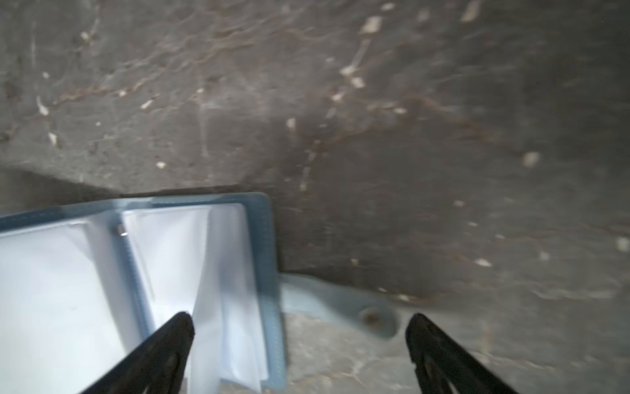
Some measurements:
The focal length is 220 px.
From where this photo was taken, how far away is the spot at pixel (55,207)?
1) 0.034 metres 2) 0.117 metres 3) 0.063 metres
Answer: 2)
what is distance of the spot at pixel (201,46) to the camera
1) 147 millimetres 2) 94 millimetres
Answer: 2)
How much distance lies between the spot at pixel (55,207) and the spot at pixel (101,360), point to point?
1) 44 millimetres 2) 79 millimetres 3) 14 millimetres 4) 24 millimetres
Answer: 2)
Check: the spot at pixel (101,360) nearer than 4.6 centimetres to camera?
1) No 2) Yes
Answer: 1)
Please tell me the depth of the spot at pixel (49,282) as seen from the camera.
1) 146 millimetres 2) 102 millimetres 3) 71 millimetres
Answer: 2)
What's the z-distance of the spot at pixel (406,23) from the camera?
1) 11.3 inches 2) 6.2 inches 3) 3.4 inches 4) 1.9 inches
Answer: 3)
